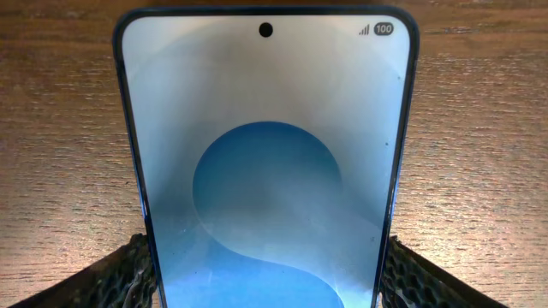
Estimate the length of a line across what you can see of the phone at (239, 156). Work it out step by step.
Real size ≈ 7.2 cm
Edges: (133, 156), (401, 156)
Size in pixels = 401 - 133 = 268 px
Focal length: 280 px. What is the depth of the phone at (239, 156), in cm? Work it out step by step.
Distance from the camera = focal length · real size / size in pixels = 280 · 7.2 / 268 = 7.5 cm
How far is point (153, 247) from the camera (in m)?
0.084
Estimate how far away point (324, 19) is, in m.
0.064
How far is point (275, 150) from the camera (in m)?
0.073
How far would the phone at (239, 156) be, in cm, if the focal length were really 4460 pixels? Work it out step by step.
Distance from the camera = focal length · real size / size in pixels = 4460 · 7.2 / 268 = 119.8 cm
